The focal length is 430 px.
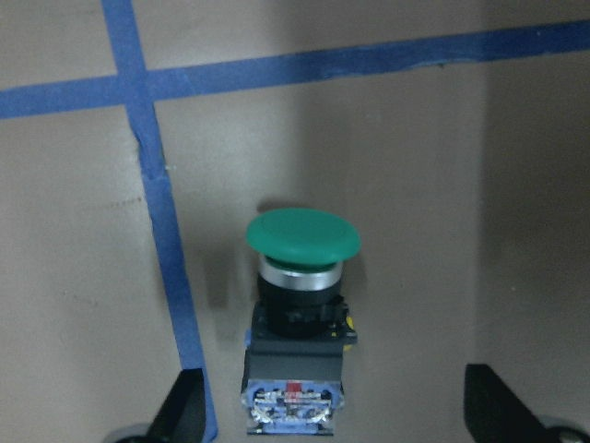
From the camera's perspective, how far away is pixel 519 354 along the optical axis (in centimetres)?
18.6

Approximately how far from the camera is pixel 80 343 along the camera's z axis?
0.17 m

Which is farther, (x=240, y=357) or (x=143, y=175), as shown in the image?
(x=240, y=357)

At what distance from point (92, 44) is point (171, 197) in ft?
0.19

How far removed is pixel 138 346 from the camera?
176 mm

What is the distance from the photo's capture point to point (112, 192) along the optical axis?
15.8 cm

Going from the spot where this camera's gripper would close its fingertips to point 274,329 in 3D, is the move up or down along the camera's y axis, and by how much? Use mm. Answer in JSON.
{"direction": "up", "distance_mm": 21}

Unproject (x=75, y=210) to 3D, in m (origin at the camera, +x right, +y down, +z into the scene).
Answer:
(-0.083, -0.005, 0.159)

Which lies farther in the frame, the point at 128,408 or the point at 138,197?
the point at 128,408

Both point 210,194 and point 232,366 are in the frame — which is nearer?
point 210,194

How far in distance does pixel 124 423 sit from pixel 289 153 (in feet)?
0.45

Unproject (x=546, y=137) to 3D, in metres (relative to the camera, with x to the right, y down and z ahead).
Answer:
(0.094, -0.032, 0.160)

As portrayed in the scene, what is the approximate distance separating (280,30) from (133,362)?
142 millimetres

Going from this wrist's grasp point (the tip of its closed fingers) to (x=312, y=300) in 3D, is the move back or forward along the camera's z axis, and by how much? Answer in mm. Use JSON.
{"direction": "back", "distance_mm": 21}

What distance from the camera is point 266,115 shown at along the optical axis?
15.3 cm

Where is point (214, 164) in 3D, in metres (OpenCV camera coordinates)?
(-0.031, -0.021, 0.157)

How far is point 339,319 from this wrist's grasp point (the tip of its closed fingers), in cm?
2.5

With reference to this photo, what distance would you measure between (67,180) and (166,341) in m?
0.07

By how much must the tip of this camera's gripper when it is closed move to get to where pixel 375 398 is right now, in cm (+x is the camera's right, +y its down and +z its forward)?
(2.2, 2.0, 2.8)

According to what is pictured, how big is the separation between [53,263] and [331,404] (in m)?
0.12

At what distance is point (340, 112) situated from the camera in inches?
6.08

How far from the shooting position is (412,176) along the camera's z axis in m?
0.16

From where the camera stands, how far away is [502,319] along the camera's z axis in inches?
7.12

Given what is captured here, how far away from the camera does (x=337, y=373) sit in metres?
0.15
